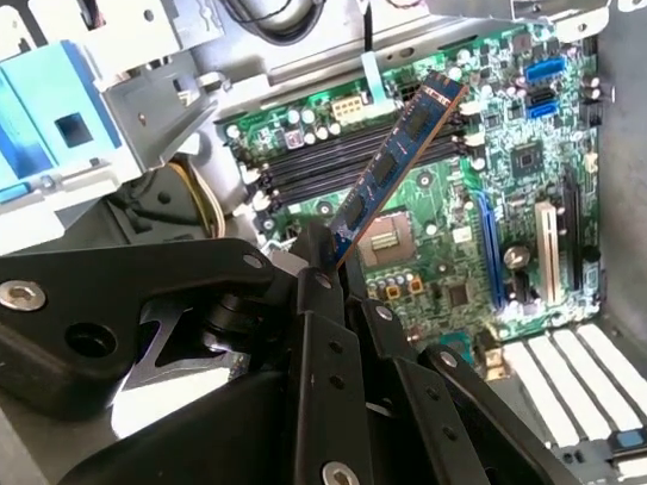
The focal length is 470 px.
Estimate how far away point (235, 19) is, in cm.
29.4
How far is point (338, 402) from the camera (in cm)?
7.7
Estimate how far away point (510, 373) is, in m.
0.378
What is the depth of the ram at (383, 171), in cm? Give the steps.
Real size ≈ 5.6 cm
Endpoints: (335, 239), (450, 79)
Size in the image = sqrt((450 - 335)^2 + (239 - 79)^2) = 197 px
Depth = focal length * real size / size in the image = 470 * 5.6 / 197 = 13.4 cm
